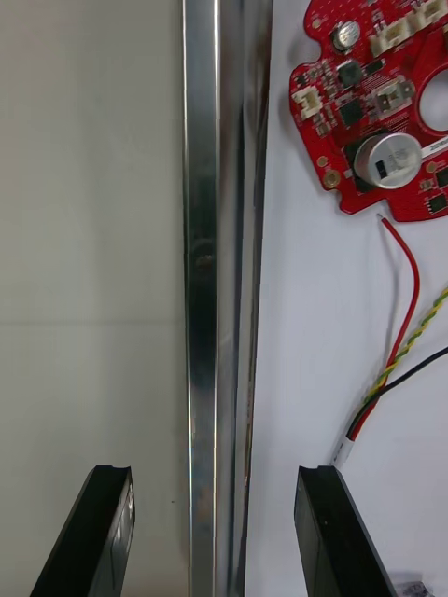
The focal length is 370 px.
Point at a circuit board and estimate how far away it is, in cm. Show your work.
Location: (359, 117)
Edges: (291, 110), (419, 110)
Size in pixels = 419 - 291 = 128 px
True size ≈ 4.1 cm
Distance = focal length * true size / size in pixels = 370 * 4.1 / 128 = 11.9 cm
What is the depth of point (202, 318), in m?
0.121
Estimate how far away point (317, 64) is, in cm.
11.2
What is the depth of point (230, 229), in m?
0.118
